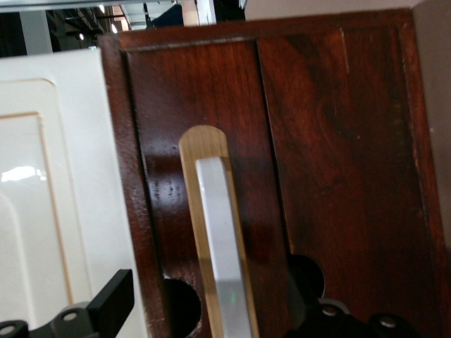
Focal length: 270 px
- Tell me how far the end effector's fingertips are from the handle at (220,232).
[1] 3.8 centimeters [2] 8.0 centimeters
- [1]
